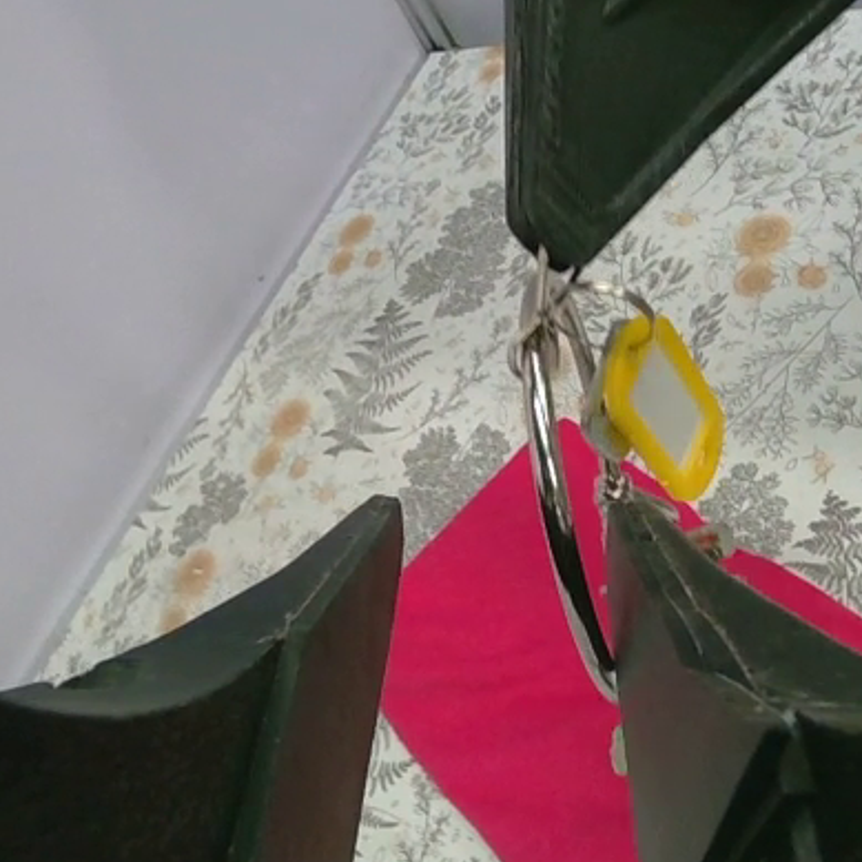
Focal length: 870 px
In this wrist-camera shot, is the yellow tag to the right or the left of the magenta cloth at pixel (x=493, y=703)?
Right.

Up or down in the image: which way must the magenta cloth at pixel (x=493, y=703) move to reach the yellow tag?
Up.

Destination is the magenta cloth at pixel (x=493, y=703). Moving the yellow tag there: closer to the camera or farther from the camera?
Farther.

